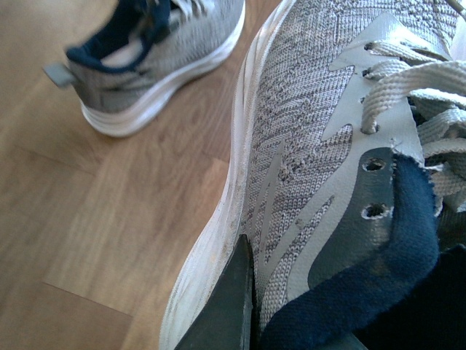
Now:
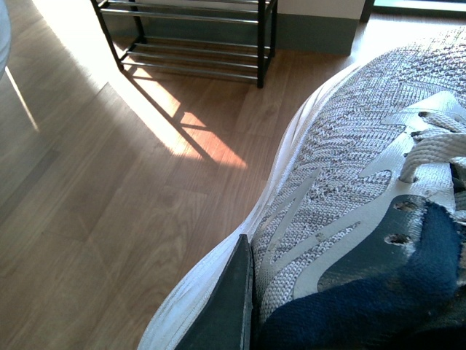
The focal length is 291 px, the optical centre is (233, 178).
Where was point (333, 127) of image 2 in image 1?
moved
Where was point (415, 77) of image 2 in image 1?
moved
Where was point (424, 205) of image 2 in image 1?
on the gripper
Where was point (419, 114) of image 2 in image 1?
moved
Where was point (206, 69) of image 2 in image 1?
out of view
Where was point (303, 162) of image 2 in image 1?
moved
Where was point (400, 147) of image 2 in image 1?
moved
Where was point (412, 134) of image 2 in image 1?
moved
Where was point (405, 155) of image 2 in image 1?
moved
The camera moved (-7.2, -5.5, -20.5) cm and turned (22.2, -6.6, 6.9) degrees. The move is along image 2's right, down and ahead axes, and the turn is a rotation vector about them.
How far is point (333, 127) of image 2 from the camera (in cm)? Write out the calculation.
Same point in image 1: it moved, so can't triangulate
Depth by eye ≈ 12.3 cm
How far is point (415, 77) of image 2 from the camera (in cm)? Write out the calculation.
Same point in image 1: it moved, so can't triangulate
Depth by eye ≈ 12.8 cm
